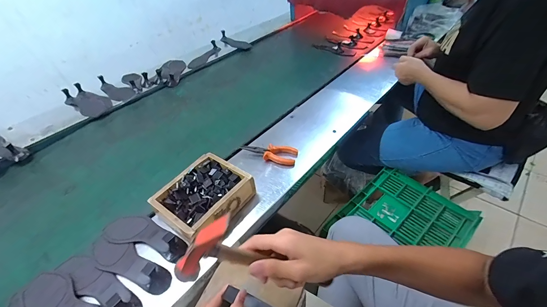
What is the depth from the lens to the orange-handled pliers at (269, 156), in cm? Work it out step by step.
Opposite edges: (241, 146), (296, 157)
Real size parallel to the image plane: about 15.2 cm
Size in the image = sqrt((296 - 241)^2 + (157 - 146)^2) = 56 px
Focal length: about 260 px
Distance = focal length * real size / size in the image = 260 * 15.2 / 56 = 70.6 cm
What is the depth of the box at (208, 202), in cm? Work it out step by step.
Opposite edges: (170, 226), (241, 169)
Real size parallel to the image plane: about 20.7 cm
Size in the image = sqrt((241 - 170)^2 + (226 - 169)^2) = 91 px
Distance = focal length * real size / size in the image = 260 * 20.7 / 91 = 59.1 cm
